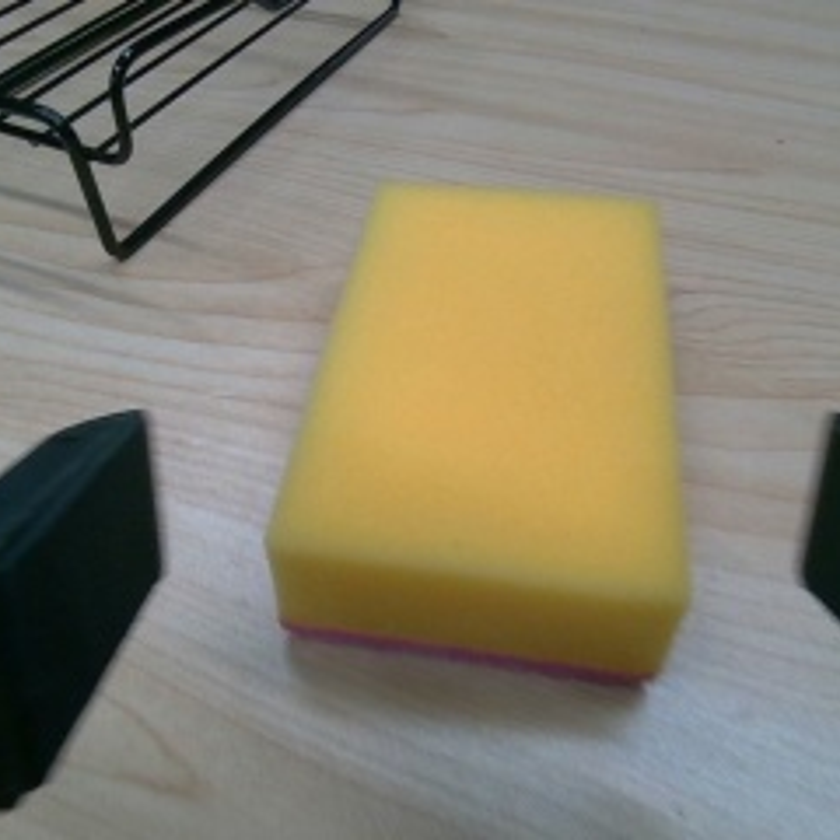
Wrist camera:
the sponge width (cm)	6.6
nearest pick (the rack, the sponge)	sponge
